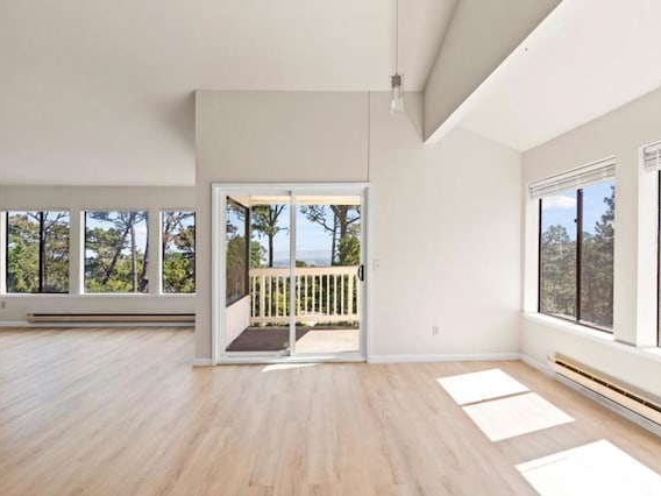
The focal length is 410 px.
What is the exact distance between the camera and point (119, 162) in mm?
6135

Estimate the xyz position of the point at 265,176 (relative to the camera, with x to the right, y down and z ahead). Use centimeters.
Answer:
(-72, -80, 459)

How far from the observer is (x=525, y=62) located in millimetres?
2612

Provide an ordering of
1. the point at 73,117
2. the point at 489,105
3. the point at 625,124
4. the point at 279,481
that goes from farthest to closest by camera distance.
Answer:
1. the point at 73,117
2. the point at 489,105
3. the point at 625,124
4. the point at 279,481

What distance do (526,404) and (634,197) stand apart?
182 cm

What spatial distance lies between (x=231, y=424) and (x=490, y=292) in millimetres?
3158

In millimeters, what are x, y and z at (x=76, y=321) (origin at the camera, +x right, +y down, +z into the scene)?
(-4218, 1225, 6871)

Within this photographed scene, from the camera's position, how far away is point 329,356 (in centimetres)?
463

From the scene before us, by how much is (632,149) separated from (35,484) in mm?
4457

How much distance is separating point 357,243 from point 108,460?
309 centimetres

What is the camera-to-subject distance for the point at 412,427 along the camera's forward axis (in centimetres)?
292

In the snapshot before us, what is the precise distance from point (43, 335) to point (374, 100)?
5.87 m

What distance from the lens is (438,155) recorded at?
4688 millimetres

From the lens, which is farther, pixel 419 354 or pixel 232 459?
pixel 419 354

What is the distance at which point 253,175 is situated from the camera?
180 inches

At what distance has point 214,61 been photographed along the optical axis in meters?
4.12

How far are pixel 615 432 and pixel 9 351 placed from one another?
6.50m

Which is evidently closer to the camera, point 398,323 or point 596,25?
point 596,25

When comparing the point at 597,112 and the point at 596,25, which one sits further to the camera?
the point at 597,112

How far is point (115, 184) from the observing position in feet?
23.1

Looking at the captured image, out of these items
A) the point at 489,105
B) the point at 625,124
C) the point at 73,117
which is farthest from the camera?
the point at 73,117

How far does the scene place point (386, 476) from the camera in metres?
2.29

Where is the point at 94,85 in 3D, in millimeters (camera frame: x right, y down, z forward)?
(-2540, -1750, 4463)
